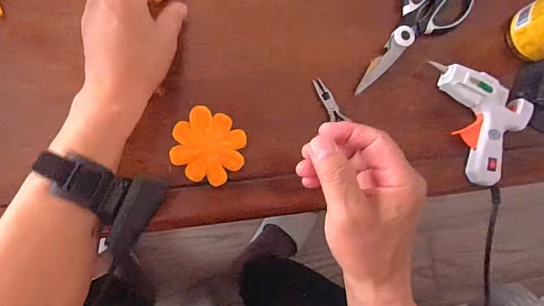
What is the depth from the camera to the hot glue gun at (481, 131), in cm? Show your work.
Opposite edges: (455, 63), (494, 186)
Actual span across the view: about 14.9 cm
Apparent span = sqrt((494 - 455)^2 + (186 - 63)^2) = 129 px
Focal length: about 340 px
Depth = focal length * actual span / apparent span = 340 * 14.9 / 129 = 39.3 cm
